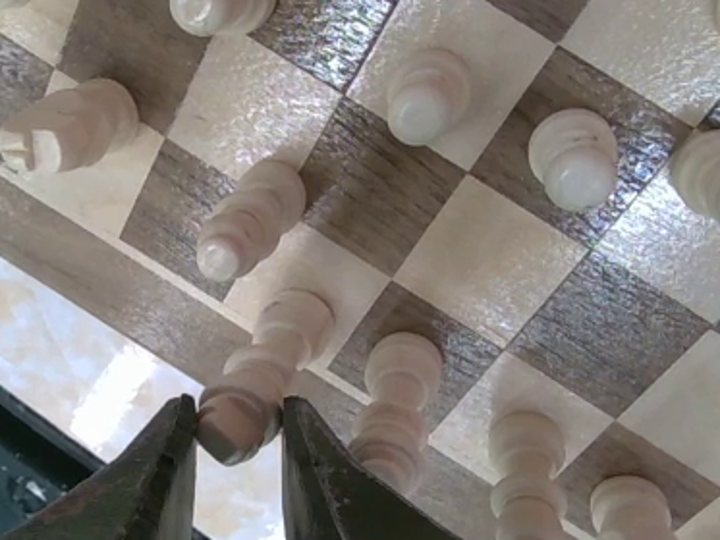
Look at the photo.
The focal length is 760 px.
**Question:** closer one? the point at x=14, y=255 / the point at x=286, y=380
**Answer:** Closer: the point at x=286, y=380

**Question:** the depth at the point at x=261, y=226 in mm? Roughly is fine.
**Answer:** Estimated at 146mm.

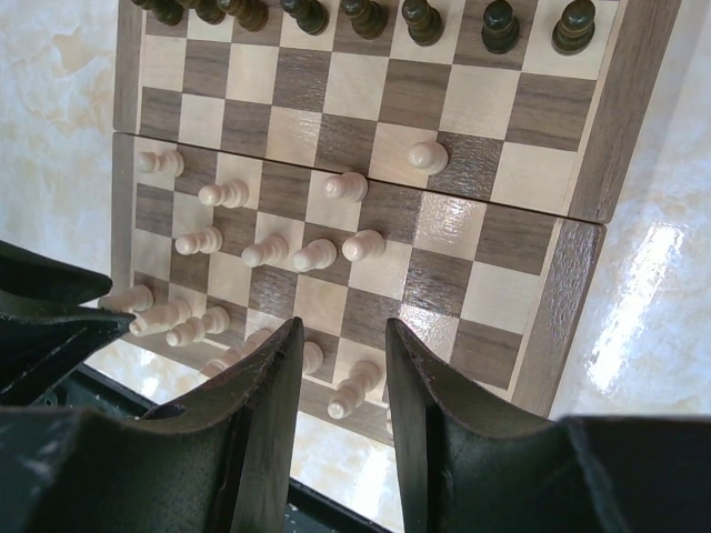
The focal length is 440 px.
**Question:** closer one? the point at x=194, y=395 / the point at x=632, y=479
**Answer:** Closer: the point at x=632, y=479

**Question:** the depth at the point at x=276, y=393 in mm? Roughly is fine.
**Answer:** Estimated at 91mm.

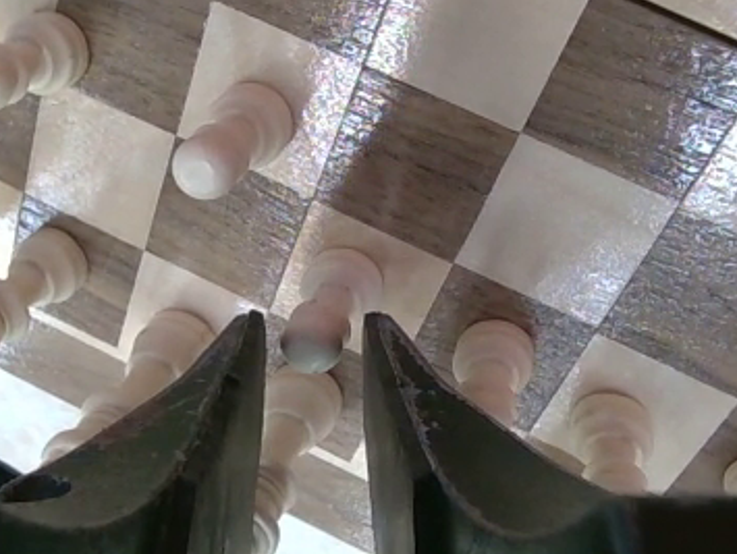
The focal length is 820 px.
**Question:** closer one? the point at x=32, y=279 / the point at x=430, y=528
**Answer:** Closer: the point at x=430, y=528

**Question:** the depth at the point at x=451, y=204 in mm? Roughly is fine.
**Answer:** Estimated at 155mm.

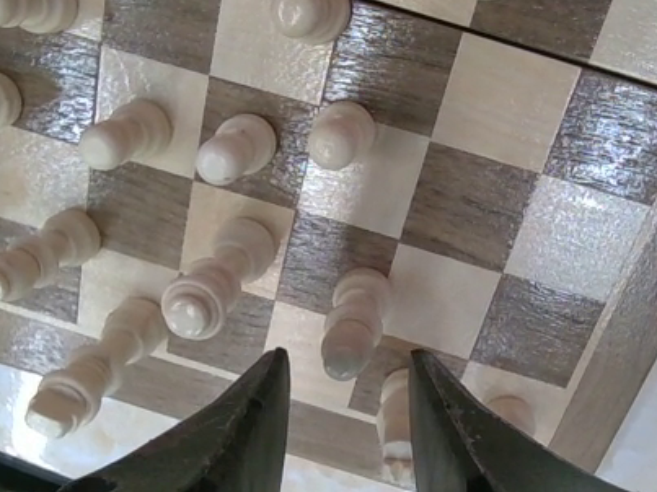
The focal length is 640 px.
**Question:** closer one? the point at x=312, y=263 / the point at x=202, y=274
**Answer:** Closer: the point at x=202, y=274

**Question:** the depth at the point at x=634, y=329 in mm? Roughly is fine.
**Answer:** Estimated at 177mm.

